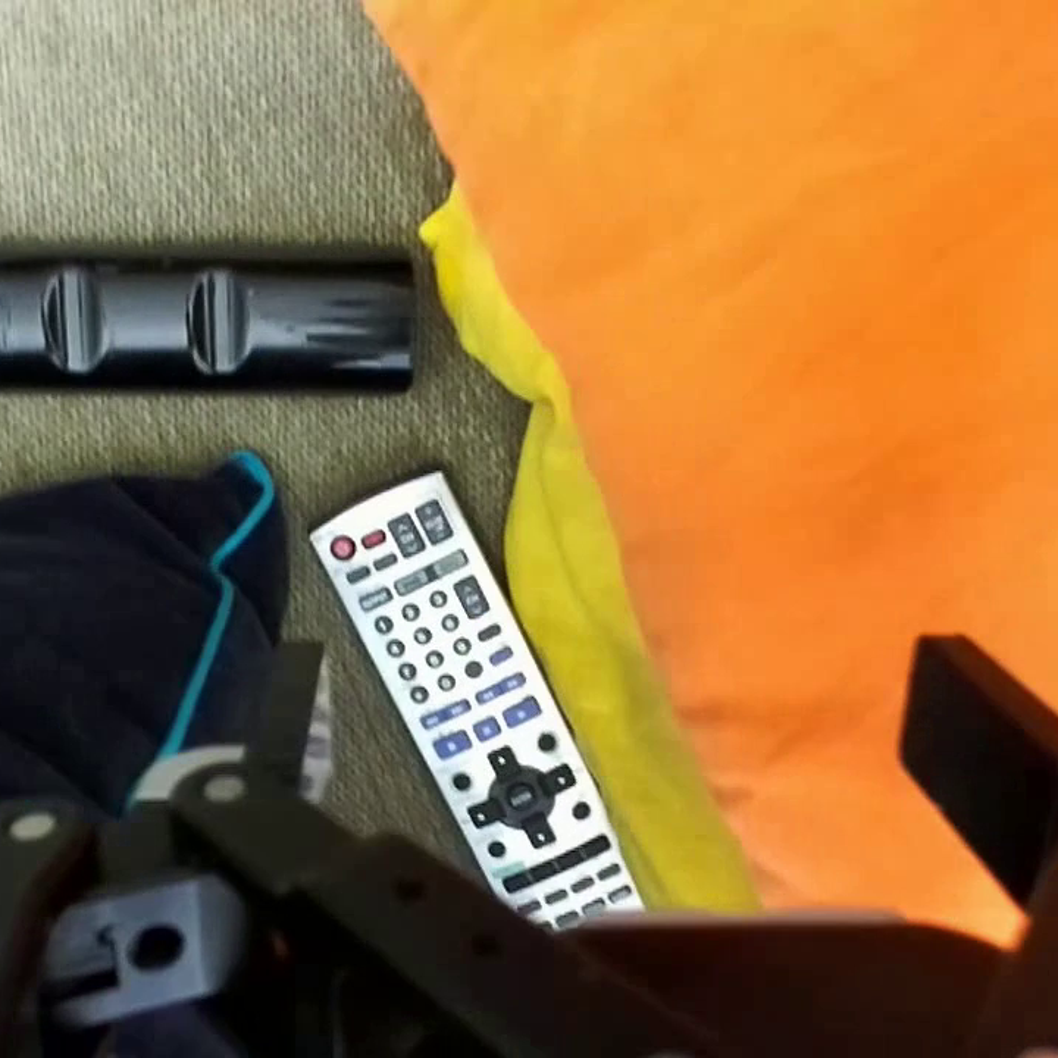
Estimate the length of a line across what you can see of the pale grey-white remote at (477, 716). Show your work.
Real span: about 4.9 cm
Edges: (418, 746), (544, 683)
Apparent span = sqrt((544 - 418)^2 + (746 - 683)^2) = 141 px
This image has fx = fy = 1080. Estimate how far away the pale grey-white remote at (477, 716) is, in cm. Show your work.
Distance from the camera = focal length * real span / apparent span = 1080 * 4.9 / 141 = 37.5 cm
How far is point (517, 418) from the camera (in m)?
0.372
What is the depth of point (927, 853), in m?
0.187
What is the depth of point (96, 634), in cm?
27.2
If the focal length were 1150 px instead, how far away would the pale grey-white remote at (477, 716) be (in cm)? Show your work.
Distance from the camera = focal length * real span / apparent span = 1150 * 4.9 / 141 = 40.0 cm
